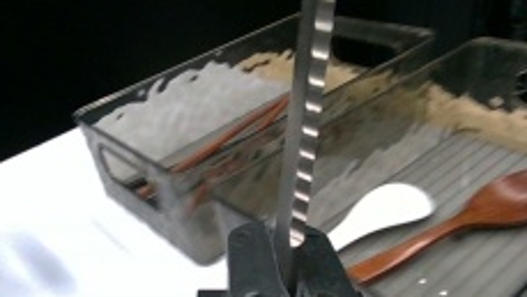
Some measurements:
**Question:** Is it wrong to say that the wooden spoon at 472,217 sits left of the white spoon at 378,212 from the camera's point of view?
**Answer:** Yes.

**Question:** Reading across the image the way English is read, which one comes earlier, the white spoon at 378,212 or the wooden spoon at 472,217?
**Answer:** The white spoon.

